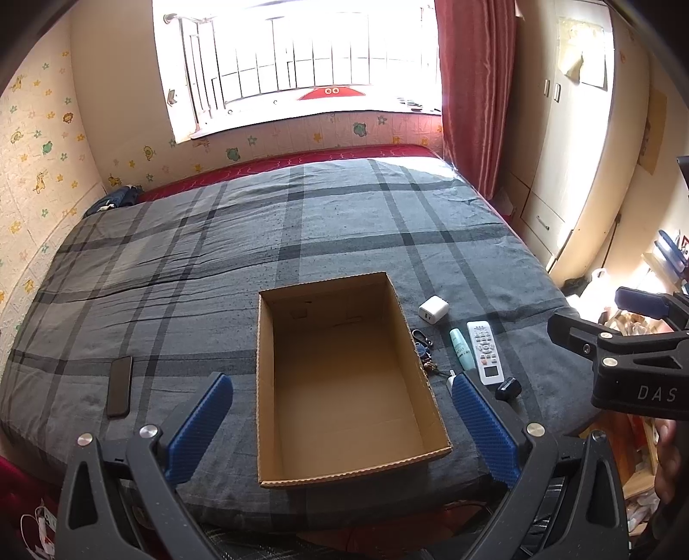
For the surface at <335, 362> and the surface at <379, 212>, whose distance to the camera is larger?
surface at <379, 212>
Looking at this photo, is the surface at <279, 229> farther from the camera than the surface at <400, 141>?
no
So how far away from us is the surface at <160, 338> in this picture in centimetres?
50.6
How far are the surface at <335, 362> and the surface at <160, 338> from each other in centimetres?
40.8
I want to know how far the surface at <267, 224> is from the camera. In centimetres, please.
75.9
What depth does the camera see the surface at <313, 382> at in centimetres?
43.3
